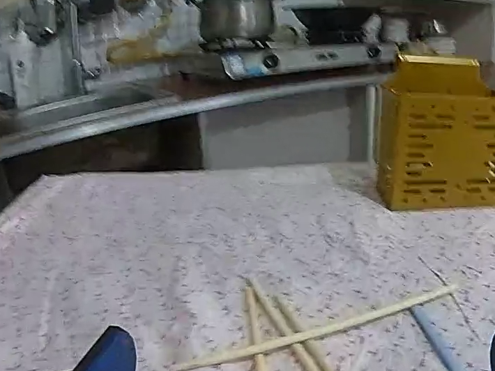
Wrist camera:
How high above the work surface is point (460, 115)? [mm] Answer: 103
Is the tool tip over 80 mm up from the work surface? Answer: Yes
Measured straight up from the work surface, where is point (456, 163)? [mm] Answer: 49
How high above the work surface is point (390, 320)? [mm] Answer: 0
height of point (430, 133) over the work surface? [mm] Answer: 84
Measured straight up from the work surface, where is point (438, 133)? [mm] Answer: 84
